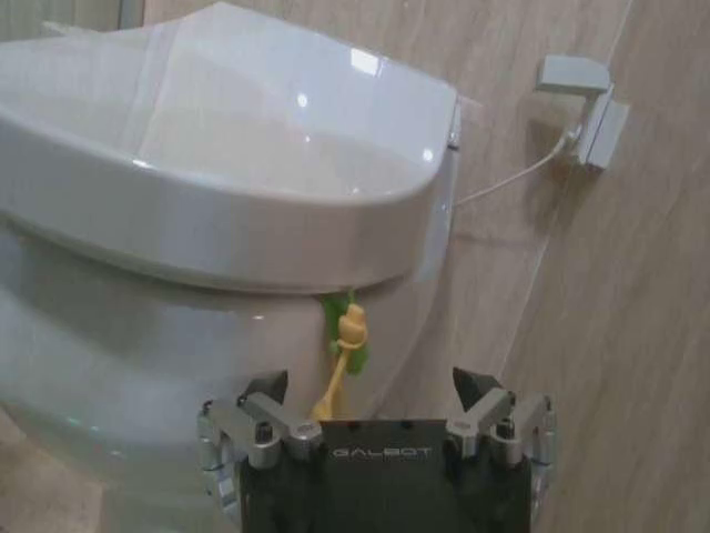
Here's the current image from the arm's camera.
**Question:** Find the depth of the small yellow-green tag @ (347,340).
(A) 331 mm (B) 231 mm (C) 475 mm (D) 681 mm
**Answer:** (B) 231 mm

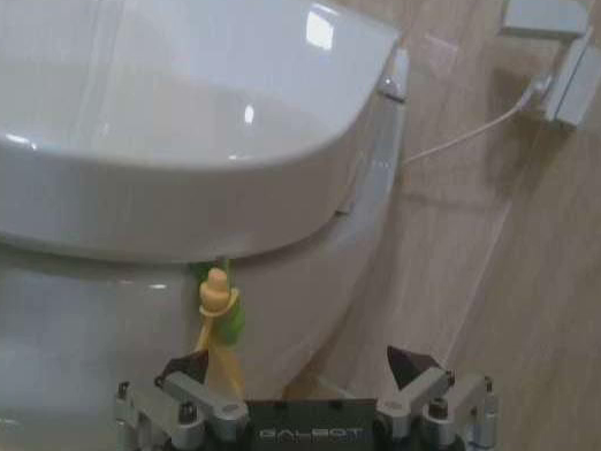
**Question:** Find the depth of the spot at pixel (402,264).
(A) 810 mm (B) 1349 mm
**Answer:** (A) 810 mm

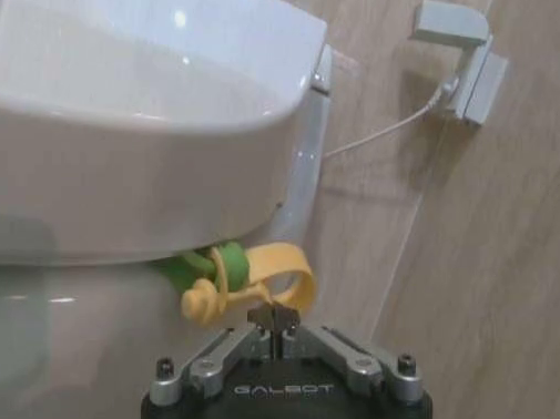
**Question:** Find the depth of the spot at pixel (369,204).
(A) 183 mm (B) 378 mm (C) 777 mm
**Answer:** (C) 777 mm

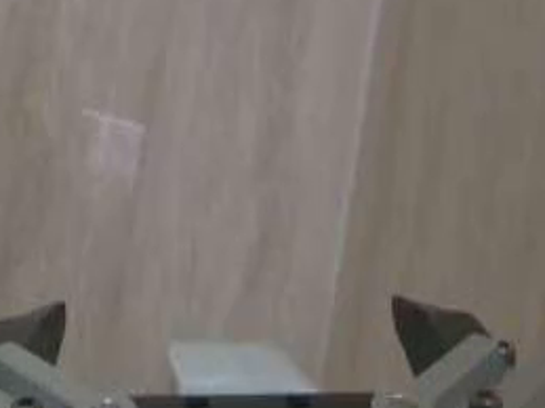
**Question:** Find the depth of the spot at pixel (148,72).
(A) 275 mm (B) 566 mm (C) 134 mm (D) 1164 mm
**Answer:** (B) 566 mm

